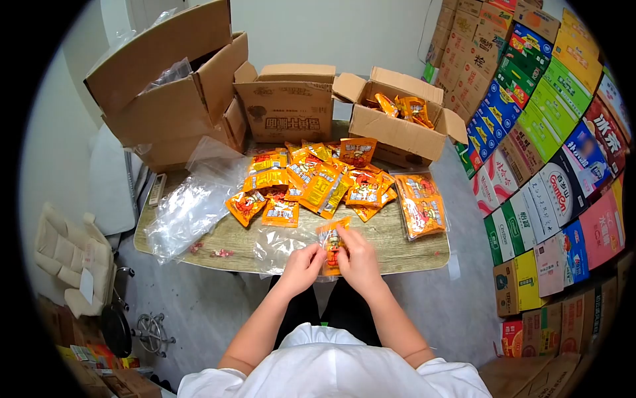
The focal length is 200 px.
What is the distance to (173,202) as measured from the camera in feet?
1.547

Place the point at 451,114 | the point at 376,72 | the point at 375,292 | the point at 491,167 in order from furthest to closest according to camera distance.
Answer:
the point at 491,167 > the point at 376,72 > the point at 451,114 > the point at 375,292

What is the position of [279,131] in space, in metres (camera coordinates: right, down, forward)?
(-0.149, -0.213, 0.585)

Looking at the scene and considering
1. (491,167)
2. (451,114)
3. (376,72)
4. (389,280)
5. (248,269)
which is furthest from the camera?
(491,167)

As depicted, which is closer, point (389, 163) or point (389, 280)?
point (389, 163)

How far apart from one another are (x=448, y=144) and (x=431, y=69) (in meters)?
1.074

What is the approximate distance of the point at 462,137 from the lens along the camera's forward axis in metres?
0.458

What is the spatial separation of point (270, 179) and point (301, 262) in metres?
0.241

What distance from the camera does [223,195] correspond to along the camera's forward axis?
1.682 feet

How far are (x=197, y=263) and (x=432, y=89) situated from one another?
2.868 ft

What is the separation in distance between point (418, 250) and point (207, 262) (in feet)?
1.794

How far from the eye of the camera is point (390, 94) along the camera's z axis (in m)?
0.554

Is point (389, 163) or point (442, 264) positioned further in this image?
point (389, 163)

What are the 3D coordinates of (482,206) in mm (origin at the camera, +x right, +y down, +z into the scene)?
(1282, 47, 1343)

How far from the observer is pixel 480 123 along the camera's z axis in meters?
1.319

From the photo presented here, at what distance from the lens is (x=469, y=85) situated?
1.325 m

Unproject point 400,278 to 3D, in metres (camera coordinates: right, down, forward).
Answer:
(0.428, 0.459, 1.093)

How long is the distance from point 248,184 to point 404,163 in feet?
1.482

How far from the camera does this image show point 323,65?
1.885ft

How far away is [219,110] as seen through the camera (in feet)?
1.351

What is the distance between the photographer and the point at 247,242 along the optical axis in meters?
0.481

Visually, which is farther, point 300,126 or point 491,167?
point 491,167

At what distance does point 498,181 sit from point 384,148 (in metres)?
1.270
